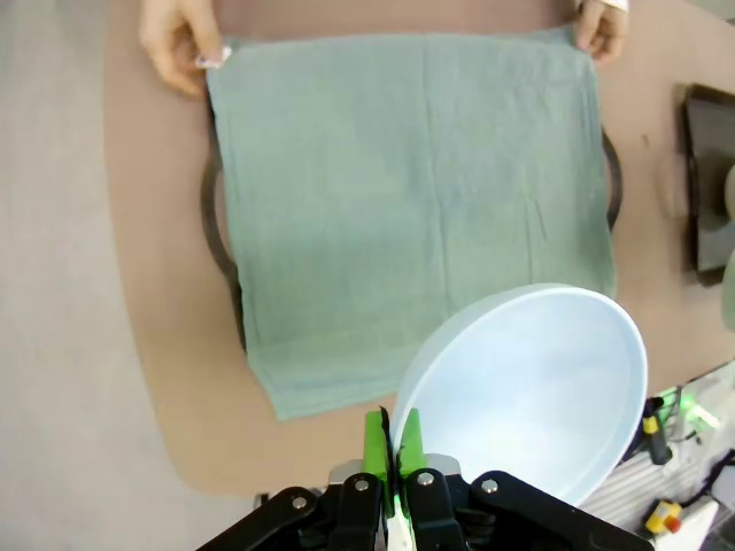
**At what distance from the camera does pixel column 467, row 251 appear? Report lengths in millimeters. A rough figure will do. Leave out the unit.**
405

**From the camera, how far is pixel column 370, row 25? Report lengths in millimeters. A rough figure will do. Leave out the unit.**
348

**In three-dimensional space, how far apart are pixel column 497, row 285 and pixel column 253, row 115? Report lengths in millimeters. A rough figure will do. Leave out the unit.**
287

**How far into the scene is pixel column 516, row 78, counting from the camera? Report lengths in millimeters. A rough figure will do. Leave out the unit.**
369

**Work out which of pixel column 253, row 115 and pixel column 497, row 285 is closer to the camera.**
pixel column 253, row 115

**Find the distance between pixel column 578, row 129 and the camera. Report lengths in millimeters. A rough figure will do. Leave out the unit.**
384

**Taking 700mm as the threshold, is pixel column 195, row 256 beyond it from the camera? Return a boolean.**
False

